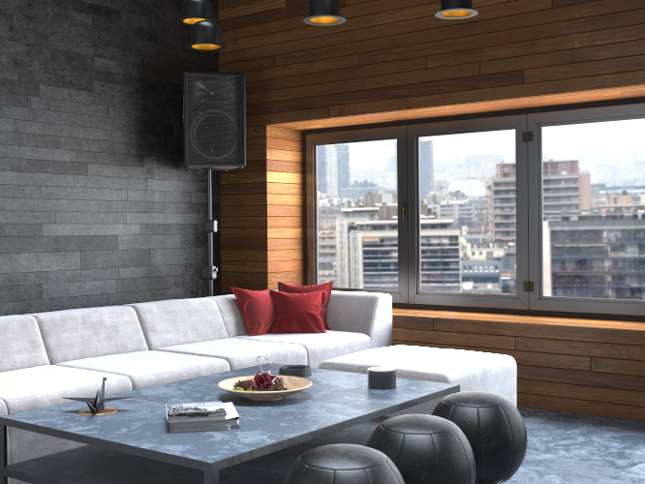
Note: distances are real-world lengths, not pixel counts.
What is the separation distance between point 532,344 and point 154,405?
2800 mm

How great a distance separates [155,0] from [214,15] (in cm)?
64

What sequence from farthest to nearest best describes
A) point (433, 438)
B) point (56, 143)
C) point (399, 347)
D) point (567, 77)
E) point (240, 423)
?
point (56, 143), point (567, 77), point (399, 347), point (240, 423), point (433, 438)

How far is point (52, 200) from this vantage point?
18.7 feet

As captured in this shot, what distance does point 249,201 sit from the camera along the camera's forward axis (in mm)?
6820

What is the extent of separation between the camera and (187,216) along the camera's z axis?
264 inches

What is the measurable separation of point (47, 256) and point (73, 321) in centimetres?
110

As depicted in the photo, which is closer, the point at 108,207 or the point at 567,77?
the point at 567,77

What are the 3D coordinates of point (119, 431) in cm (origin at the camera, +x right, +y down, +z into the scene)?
(-71, 67, 301)

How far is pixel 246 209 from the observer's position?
6.84 meters

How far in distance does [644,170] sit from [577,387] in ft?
4.71

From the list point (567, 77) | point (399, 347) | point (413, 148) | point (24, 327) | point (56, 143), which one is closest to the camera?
point (24, 327)

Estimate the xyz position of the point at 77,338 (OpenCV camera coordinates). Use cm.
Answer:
(-134, 53, 471)

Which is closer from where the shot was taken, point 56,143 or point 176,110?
point 56,143

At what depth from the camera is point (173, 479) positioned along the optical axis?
3.09 m

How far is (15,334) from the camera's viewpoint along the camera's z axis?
4.43 m

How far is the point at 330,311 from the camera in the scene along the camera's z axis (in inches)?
237

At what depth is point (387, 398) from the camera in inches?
141

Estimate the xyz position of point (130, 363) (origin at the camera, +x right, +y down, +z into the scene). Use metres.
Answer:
(-1.01, 0.64, 4.49)

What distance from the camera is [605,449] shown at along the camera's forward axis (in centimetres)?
440

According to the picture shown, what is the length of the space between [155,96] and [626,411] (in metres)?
3.94

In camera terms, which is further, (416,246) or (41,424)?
(416,246)

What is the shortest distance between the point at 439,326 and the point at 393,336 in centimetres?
37
